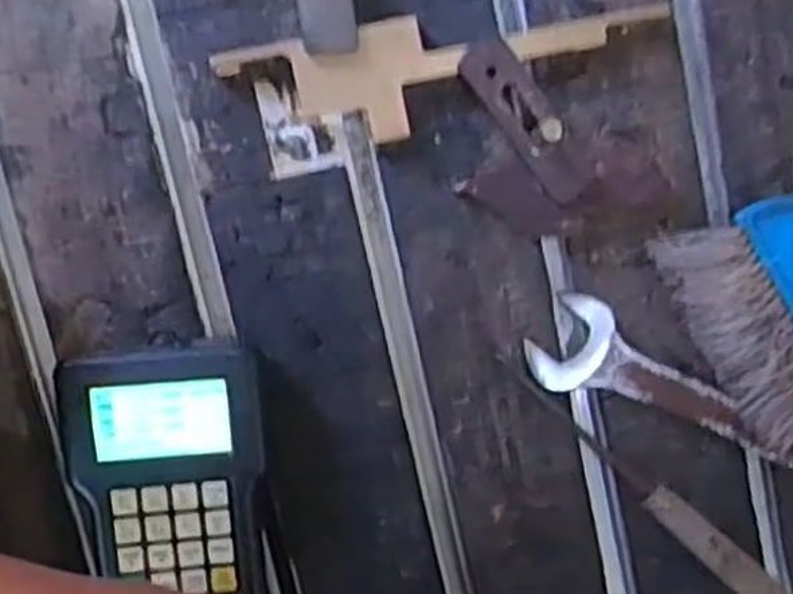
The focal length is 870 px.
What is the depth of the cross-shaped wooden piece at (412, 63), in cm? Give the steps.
Edge pixels: (210, 63), (667, 8)
Real size ≈ 25.5 cm
Size in pixels = sqrt((667 - 210)^2 + (63 - 8)^2) = 460 px
Depth = focal length * real size / size in pixels = 870 * 25.5 / 460 = 48.2 cm
